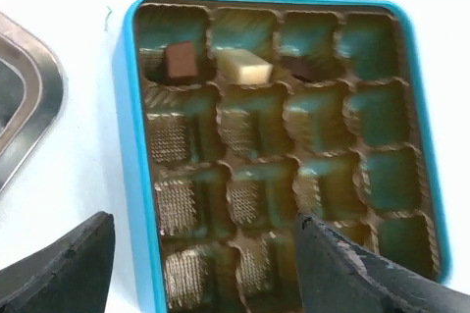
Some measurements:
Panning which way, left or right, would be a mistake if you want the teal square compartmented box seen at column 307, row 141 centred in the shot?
left
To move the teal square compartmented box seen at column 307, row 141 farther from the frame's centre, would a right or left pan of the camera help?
left
